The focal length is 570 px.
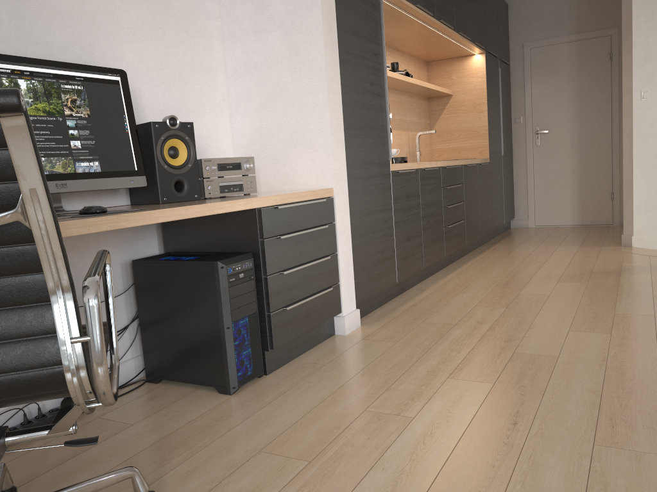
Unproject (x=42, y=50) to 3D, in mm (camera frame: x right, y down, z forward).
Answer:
(-1052, -721, 2093)

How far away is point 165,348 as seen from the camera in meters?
2.33

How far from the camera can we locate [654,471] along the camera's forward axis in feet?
4.81

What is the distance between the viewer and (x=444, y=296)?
141 inches

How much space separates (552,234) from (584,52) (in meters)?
2.07

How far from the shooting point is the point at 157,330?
2.33 meters

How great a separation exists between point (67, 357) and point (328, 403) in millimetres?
1180

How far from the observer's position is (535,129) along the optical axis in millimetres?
6608

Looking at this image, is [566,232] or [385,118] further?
[566,232]

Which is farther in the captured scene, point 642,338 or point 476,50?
point 476,50

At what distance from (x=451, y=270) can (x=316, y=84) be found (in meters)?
2.17

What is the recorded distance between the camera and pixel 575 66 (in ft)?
20.7

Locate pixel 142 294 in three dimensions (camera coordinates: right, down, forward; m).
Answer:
(-0.76, 0.20, 2.34)

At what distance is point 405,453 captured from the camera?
166 cm

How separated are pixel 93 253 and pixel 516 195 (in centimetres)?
558

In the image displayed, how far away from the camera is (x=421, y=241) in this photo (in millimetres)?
3932

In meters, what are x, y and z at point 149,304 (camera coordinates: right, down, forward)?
(-0.73, 0.24, 2.33)

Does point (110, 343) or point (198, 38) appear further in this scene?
point (198, 38)

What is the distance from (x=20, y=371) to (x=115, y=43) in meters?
1.76

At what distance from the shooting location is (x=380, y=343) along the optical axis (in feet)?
8.92

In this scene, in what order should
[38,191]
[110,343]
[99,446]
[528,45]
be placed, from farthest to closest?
[528,45]
[99,446]
[110,343]
[38,191]

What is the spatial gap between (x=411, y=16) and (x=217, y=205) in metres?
2.67

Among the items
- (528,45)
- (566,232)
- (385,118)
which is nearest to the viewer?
(385,118)
